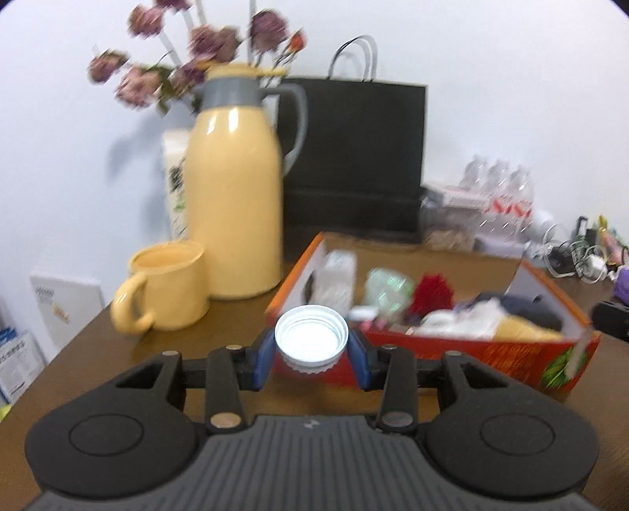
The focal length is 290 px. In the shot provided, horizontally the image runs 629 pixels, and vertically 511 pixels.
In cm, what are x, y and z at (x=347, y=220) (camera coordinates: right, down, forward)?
(5.9, -7.2, 49.5)

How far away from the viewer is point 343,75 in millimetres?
499

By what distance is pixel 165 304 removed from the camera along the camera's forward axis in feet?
0.97

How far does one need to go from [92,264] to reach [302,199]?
657 millimetres

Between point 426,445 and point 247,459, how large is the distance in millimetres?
36

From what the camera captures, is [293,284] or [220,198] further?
[220,198]

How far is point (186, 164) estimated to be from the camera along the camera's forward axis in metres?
0.34

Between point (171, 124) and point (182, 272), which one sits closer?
point (182, 272)

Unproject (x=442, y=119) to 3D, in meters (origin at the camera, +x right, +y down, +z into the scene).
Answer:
(0.272, -0.300, 0.520)

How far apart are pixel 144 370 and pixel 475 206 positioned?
19.44 inches

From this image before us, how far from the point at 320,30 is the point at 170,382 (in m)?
0.64

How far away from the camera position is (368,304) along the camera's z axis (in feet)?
1.08

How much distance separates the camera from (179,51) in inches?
18.49

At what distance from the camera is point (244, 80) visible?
315mm

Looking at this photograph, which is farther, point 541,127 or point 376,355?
point 541,127

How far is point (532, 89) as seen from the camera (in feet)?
1.51

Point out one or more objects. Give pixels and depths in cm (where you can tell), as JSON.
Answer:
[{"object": "brown table", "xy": [98, 354], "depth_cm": 24.8}, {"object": "orange cardboard box", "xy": [452, 346]}, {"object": "white ribbed lid", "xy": [311, 337]}, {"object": "black paper bag", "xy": [354, 157], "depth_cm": 46.2}, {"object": "red tuft", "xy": [431, 295], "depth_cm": 30.4}, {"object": "yellow jug", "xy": [232, 197], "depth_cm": 34.2}]

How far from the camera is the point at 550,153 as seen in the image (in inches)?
20.30
